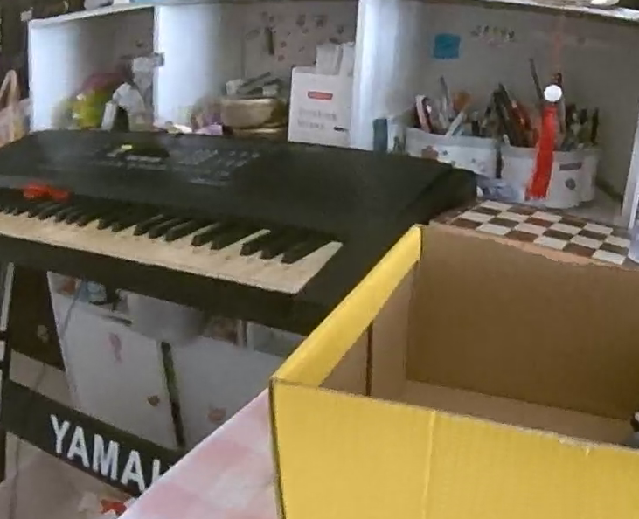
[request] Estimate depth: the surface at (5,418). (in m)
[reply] 1.188m
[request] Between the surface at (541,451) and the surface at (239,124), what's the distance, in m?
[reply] 0.991m
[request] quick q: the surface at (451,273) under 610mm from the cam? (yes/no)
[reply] yes
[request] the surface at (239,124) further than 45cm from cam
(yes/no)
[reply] yes
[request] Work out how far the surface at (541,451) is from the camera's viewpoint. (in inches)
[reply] 8.3in
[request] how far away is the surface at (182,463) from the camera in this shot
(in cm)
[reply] 38.3cm
